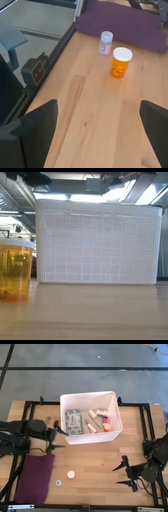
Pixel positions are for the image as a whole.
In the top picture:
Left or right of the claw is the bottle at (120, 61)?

right

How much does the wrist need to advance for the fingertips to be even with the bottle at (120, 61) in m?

0.248 m

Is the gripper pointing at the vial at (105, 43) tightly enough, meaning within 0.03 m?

no

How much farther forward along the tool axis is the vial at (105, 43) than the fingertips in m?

0.333 m

